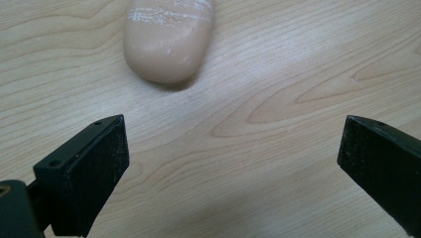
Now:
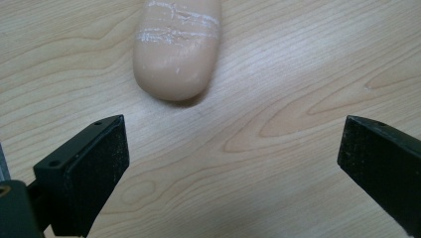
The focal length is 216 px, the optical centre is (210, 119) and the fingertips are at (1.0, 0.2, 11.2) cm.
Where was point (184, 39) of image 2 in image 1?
[176, 20]
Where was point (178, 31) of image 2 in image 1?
[170, 12]
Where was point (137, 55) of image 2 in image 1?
[128, 34]
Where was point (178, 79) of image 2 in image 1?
[169, 61]
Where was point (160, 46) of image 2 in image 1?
[151, 26]
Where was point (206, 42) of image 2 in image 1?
[198, 24]
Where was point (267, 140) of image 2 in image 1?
[256, 126]
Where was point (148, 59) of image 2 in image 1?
[139, 39]
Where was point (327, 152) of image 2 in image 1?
[313, 139]
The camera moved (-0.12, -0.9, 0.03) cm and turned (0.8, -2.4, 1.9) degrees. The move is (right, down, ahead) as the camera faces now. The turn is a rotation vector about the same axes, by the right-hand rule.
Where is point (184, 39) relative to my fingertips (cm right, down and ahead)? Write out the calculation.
Same point in image 1: (176, 20)
Lens distortion: small
Without the rotation = (176, 20) rotated by (-0.8, 2.4, -1.9) degrees = (182, 25)
Disparity in y = 25 - 39 = -14 px
Pixels from centre = 25 - 119 = -94 px
Depth = (focal length × move down - pixels from centre × move ahead) / disparity = (216 × (-0.9) - (-94) × 0.03) / (-14) = (-194.4 - (-2.82)) / (-14) = -191.58 / (-14) = 13.7 cm
Right of the camera = (x - centre x) × depth / focal length = (184 - 210) × 13.7 / 216 = -1.6 cm
Down from the camera = (y - centre y) × depth / focal length = (39 - 119) × 13.7 / 216 = -5.1 cm
From the fingertips = (right, down, depth) - fingertips = (-1.6, -5.1, 13.7) - (1.0, 0.2, 11.2) = (-2.6, -5.3, 2.5) cm
Between the fingers? no
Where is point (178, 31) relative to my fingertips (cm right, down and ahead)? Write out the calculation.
Same point in image 1: (170, 12)
Lens distortion: small
Without the rotation = (170, 12) rotated by (-0.8, 2.4, -1.9) degrees = (176, 18)
Disparity in y = 18 - 31 = -13 px
Pixels from centre = 18 - 119 = -101 px
Depth = (focal length × move down - pixels from centre × move ahead) / disparity = (216 × (-0.9) - (-101) × 0.03) / (-13) = (-194.4 - (-3.03)) / (-13) = -191.37 / (-13) = 14.7 cm
Right of the camera = (x - centre x) × depth / focal length = (178 - 210) × 14.7 / 216 = -2.2 cm
Down from the camera = (y - centre y) × depth / focal length = (31 - 119) × 14.7 / 216 = -6.0 cm
From the fingertips = (right, down, depth) - fingertips = (-2.2, -6.0, 14.7) - (1.0, 0.2, 11.2) = (-3.2, -6.2, 3.5) cm
Between the fingers? no
